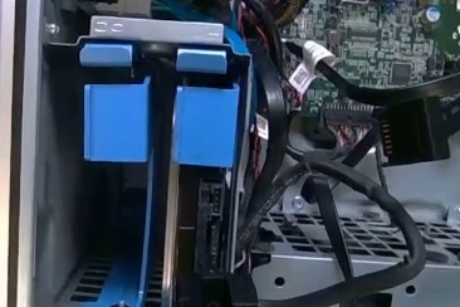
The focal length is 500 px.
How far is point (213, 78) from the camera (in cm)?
16.8
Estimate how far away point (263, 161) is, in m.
0.21
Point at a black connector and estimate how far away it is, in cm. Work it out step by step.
Pixel: (414, 128)
Endpoints: (381, 136), (444, 127)
Size in the image = √((444 - 381)² + (136 - 127)²) = 64 px
True size ≈ 1.4 cm
Depth = focal length · true size / size in the image = 500 · 1.4 / 64 = 10.9 cm
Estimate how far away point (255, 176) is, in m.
0.22
